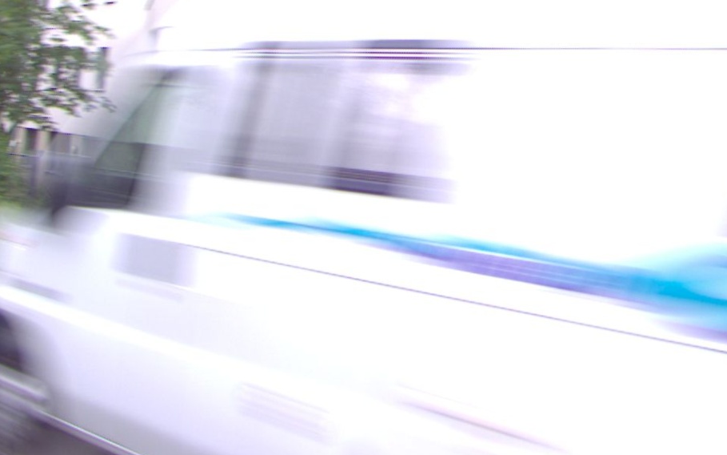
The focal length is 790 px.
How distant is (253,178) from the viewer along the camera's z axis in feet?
10.2

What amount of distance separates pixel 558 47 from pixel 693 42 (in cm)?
42

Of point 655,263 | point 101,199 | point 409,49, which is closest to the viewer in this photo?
point 655,263

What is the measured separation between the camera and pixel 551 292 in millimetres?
2165

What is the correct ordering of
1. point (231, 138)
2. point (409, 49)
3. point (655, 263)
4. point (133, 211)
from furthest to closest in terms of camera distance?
point (133, 211)
point (231, 138)
point (409, 49)
point (655, 263)

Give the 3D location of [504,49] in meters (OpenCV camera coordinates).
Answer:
(0.45, -0.55, 2.48)

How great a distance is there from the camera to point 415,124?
2.67 meters

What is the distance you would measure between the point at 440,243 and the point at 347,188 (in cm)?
48

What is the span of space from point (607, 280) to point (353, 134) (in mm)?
1169

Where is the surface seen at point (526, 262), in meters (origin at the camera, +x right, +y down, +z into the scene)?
(0.47, 0.10, 2.24)

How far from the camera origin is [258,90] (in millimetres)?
3194

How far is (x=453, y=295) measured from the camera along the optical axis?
238 centimetres

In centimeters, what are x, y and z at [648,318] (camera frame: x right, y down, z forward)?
(74, 23, 198)

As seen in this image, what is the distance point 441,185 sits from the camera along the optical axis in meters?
2.41

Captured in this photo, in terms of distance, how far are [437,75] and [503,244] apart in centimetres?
64

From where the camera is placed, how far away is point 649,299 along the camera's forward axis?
1.99 m

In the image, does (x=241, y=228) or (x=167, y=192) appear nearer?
(x=241, y=228)

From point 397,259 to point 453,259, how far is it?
0.21m

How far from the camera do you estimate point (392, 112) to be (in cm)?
276

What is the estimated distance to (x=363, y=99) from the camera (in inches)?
113

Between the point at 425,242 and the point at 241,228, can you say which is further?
the point at 241,228

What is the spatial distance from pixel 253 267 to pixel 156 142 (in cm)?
89

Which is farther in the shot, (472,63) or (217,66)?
(217,66)
